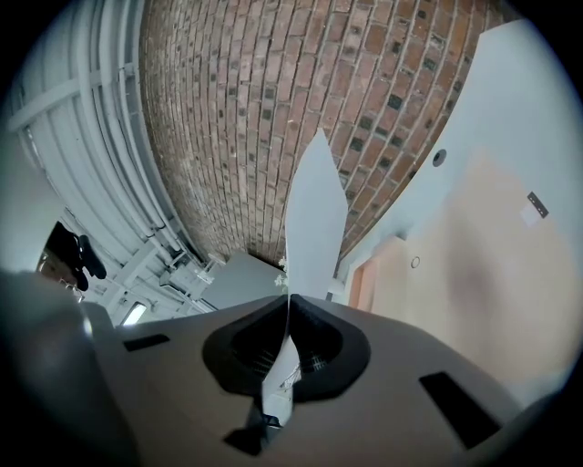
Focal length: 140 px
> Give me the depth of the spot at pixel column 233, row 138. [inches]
It's about 21.3 inches away.
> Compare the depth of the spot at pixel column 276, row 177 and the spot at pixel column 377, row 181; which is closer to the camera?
The nearer one is the spot at pixel column 377, row 181.
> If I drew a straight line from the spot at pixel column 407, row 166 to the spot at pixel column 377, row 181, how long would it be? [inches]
~4.7 inches
